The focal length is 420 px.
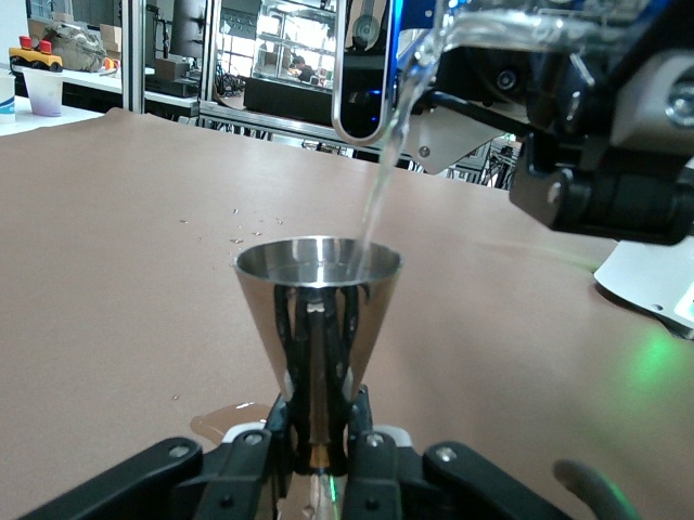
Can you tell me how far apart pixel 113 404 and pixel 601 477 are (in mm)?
307

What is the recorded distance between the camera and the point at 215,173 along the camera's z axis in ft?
2.44

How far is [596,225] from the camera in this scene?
0.14 metres

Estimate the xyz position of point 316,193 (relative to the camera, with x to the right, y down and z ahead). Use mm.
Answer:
(-62, -129, 761)

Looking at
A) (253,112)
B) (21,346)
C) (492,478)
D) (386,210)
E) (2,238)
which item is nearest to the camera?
(492,478)

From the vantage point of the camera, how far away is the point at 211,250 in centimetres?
46.5

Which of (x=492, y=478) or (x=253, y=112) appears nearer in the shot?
(x=492, y=478)

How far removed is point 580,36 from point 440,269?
42.9 cm

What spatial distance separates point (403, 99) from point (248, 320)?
0.24 metres

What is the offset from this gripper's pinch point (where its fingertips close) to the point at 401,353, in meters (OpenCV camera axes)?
(0.054, 0.014, 0.195)

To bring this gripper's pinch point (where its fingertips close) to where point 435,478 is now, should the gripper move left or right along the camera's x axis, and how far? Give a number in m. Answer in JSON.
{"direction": "right", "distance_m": 0.032}

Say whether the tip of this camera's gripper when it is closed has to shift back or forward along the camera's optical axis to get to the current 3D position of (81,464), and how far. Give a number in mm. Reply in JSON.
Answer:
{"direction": "forward", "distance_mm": 47}

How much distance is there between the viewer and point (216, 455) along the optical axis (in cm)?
11.7

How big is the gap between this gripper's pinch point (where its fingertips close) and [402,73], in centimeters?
14.8

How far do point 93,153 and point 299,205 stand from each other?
367 mm

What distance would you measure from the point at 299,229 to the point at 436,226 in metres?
0.26

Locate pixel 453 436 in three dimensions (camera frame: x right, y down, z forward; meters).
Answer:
(0.070, 0.116, 0.283)

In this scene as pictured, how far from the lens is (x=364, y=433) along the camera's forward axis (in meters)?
0.12

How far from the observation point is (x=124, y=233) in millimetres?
456

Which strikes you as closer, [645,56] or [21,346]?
[645,56]

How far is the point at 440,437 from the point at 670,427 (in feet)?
0.69

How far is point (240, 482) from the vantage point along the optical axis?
0.09 meters

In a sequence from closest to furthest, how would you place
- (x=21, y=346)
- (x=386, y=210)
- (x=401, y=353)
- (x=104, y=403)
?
(x=104, y=403)
(x=21, y=346)
(x=401, y=353)
(x=386, y=210)

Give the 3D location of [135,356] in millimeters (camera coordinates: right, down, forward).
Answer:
(-149, 64, 289)

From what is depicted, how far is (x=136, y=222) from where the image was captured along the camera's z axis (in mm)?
489

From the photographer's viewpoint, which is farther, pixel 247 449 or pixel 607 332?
pixel 607 332

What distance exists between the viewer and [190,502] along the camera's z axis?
106 millimetres
